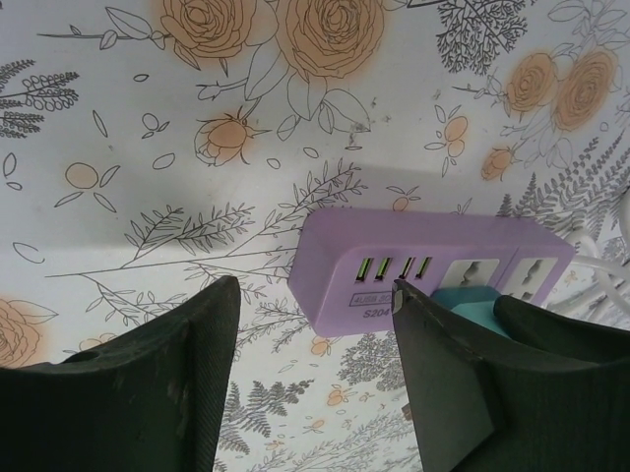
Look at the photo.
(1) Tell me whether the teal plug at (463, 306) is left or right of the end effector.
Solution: Right.
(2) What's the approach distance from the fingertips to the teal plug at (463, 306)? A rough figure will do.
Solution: Approx. 7 millimeters.
